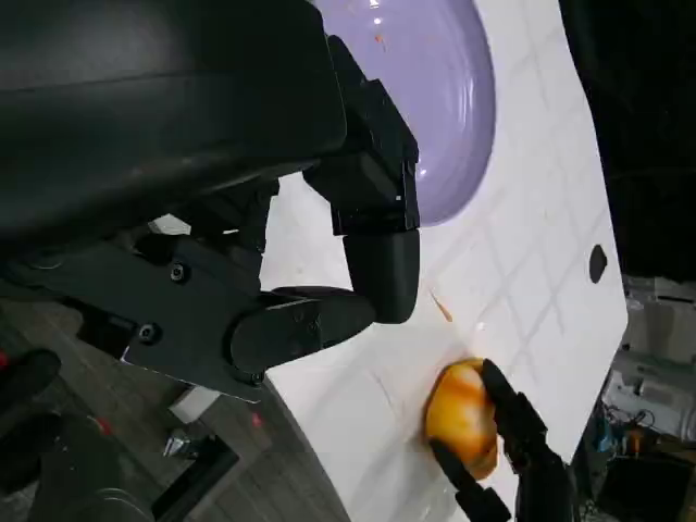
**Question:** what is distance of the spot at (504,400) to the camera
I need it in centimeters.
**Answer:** 38.1cm.

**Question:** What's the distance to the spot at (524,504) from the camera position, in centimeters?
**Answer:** 32.4cm.

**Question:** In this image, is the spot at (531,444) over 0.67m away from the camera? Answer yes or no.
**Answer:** No.

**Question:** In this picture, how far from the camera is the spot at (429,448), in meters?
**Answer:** 0.404m.

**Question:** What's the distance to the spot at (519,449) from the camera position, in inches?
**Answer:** 14.0in.

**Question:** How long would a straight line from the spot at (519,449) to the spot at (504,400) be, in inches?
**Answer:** 1.7in.

